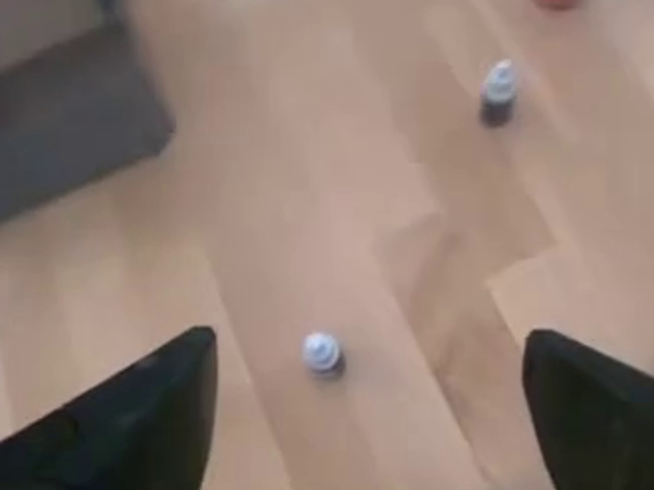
Operator: Tell me whether the jaws would still fall short of the small bottle at (500,80) once pushed 21 cm along their axis. Return a boolean.
Robot: true
Operator: To get my fingers lined up with the small bottle at (500,80), which way and how far do I move sideways (cm)? Just the number. Use signs: + is right.
Robot: +9.3
Operator: Vertical offset of the small bottle at (500,80) w.r.t. gripper axis, end-effector frame. Answer in cm. Just the number. Count down as positive.
Robot: -2.8
